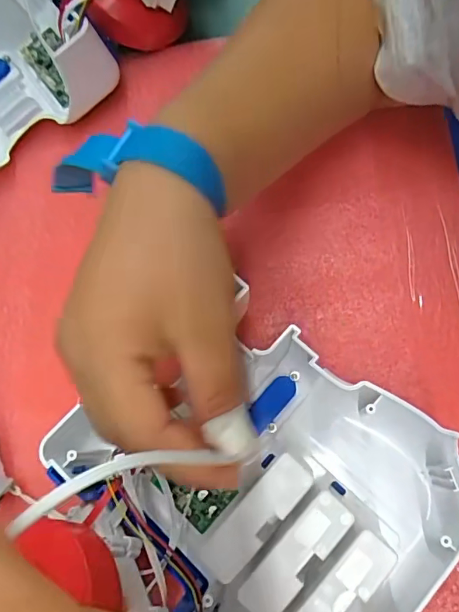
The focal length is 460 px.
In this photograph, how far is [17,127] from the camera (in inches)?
13.58

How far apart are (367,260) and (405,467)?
12.8 cm

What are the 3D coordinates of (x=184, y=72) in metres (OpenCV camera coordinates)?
(-0.031, -0.175, 0.356)

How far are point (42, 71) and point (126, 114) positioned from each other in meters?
0.071

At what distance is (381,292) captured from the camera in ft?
0.927

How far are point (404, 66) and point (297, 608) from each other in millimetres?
262

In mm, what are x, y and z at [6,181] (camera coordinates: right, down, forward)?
(-152, -86, 344)

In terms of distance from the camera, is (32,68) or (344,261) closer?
(344,261)

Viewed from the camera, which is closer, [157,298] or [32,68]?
[157,298]

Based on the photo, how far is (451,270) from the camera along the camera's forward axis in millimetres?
278

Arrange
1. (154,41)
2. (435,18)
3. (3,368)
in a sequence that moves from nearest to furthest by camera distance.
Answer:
(435,18) < (3,368) < (154,41)

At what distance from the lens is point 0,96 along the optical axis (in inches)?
13.78

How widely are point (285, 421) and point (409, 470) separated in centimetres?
7.3

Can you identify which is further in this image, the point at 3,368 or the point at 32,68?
the point at 32,68

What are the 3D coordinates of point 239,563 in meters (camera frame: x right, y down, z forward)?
(0.006, 0.112, 0.198)

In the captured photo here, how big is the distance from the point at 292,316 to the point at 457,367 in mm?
104

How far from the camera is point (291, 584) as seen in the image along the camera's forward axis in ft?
0.626

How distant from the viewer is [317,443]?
251 millimetres

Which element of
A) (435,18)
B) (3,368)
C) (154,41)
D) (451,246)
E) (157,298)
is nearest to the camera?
(157,298)

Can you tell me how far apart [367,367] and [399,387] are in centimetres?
2.2

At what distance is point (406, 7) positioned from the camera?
0.728 ft

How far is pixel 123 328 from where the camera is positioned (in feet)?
0.513

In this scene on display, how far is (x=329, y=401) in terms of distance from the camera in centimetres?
25.6
